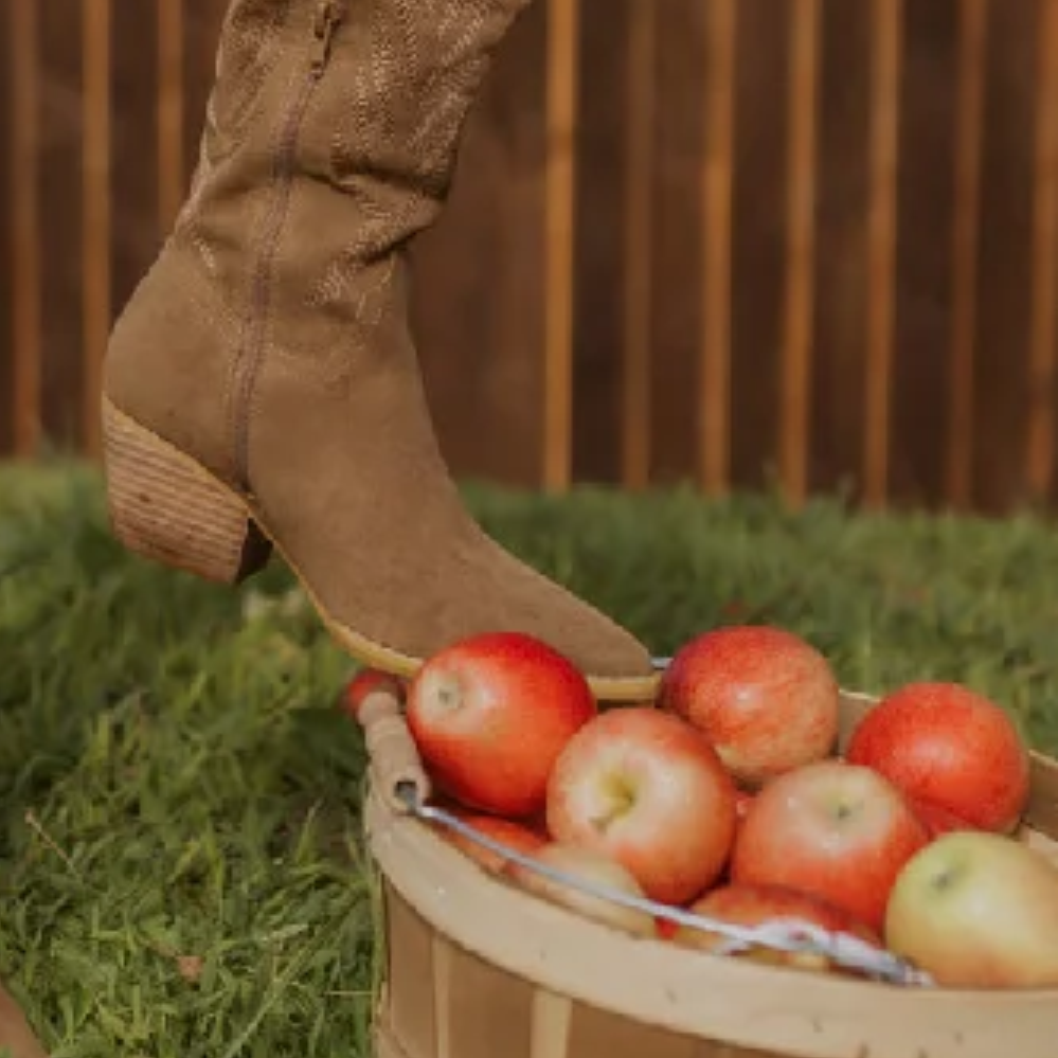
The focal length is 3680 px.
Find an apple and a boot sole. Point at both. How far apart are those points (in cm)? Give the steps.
Apple: pixel (646, 802), depth ≈ 117.3 cm
Boot sole: pixel (236, 538), depth ≈ 132.1 cm
Offset in the image plane ≈ 15.3 cm
Depth offset = 132.1 − 117.3 = 14.8 cm
Distance = √(offset in the image plane² + depth offset²) = √(15.3² + 14.8²) = 21.3 cm
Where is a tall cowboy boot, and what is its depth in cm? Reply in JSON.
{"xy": [382, 42], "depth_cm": 128.0}
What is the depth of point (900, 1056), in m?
1.045
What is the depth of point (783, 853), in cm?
117.2
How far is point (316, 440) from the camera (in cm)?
128.7
